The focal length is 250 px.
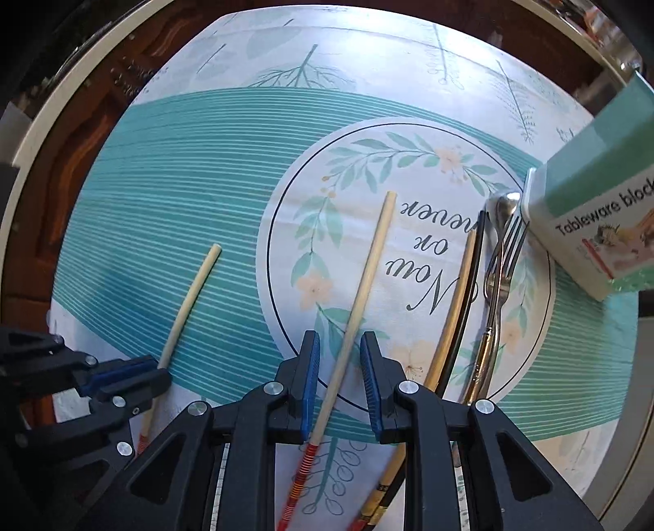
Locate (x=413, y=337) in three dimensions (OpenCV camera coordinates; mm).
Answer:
(41, 31, 129)

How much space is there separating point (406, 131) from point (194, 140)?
0.157 m

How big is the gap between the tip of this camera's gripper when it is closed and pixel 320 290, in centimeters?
3.3

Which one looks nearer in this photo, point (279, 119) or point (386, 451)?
point (386, 451)

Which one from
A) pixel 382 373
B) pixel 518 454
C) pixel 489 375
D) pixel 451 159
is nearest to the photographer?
pixel 518 454

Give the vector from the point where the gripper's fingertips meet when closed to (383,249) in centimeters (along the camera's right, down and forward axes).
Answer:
(2.5, -5.3, 0.6)

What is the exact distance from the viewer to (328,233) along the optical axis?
13.7 centimetres

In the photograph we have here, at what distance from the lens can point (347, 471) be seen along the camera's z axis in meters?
0.118

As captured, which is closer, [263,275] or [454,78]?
[263,275]

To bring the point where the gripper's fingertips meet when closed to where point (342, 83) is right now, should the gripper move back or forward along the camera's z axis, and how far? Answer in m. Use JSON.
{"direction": "forward", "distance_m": 0.027}

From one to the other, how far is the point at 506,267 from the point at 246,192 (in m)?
0.164

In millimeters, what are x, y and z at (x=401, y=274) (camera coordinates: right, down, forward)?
(35, -3, 134)

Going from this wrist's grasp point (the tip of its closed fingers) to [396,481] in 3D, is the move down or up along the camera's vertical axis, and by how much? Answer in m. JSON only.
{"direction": "down", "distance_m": 0.082}

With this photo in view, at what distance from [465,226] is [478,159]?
0.059m

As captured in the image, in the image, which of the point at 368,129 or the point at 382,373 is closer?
the point at 382,373

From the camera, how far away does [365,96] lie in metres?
0.153

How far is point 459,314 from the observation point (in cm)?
12.8

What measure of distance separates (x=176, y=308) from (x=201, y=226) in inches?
2.07

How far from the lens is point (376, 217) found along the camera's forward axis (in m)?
0.138

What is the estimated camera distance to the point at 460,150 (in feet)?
0.480

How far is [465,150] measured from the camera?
14.6cm

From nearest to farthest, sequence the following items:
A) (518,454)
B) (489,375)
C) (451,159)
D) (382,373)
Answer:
(518,454) → (382,373) → (489,375) → (451,159)

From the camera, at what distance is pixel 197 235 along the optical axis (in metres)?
0.138

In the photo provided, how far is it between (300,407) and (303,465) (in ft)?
0.249

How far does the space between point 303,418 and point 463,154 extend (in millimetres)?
182

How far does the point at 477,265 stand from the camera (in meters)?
0.131

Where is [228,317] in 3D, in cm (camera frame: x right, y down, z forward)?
(-5.9, 2.1, 13.1)
